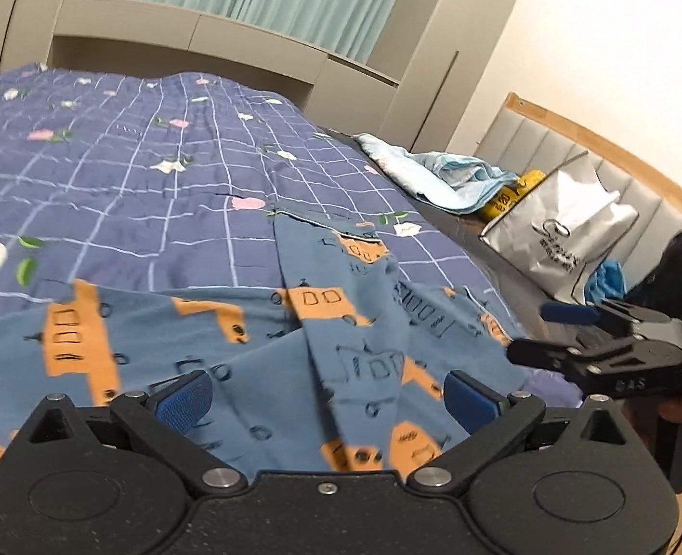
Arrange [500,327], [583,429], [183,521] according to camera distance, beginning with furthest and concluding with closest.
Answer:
1. [500,327]
2. [583,429]
3. [183,521]

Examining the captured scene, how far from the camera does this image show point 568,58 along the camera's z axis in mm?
1431

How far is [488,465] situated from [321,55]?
6.307ft

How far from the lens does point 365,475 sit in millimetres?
61

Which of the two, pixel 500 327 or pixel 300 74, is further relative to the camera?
pixel 300 74

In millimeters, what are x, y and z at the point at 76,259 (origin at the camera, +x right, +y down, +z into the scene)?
(-202, -15, 223)

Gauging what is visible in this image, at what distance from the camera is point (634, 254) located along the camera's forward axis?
3.345ft

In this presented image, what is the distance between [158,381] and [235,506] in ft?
0.481

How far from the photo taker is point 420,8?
169.5 cm

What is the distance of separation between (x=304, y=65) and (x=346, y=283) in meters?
1.687

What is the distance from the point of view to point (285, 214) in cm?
39.6

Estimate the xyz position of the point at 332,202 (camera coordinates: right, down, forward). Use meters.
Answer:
(-0.012, -0.107, 0.513)

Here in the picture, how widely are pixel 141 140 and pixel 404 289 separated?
1.513 ft

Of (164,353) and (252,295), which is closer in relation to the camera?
(164,353)

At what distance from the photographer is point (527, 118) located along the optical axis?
4.833ft

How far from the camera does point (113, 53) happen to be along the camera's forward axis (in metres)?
1.237

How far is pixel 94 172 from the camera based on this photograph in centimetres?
34.5

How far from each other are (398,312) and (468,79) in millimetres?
2259

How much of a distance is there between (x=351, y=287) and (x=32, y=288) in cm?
24.8

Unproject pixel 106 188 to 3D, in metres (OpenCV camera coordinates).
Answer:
(-0.257, -0.101, 0.329)

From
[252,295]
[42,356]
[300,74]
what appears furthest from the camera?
[300,74]

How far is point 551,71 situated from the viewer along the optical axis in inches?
60.39

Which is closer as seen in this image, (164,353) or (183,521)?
(183,521)
